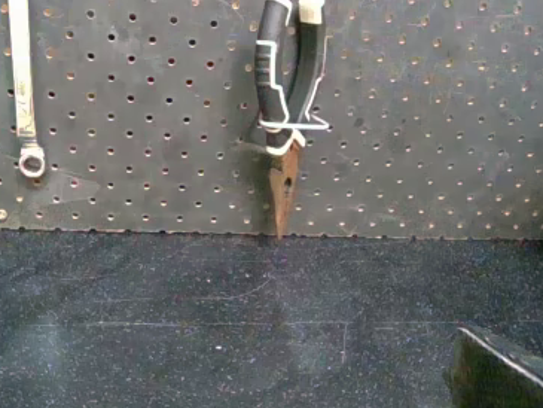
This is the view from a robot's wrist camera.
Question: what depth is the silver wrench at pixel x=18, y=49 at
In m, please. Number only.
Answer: 0.276

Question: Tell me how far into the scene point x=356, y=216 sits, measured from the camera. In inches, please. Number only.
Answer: 15.6

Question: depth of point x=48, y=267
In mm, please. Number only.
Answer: 310

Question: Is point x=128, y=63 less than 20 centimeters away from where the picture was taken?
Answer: No

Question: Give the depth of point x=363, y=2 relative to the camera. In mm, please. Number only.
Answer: 316

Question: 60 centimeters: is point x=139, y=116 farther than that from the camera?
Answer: No

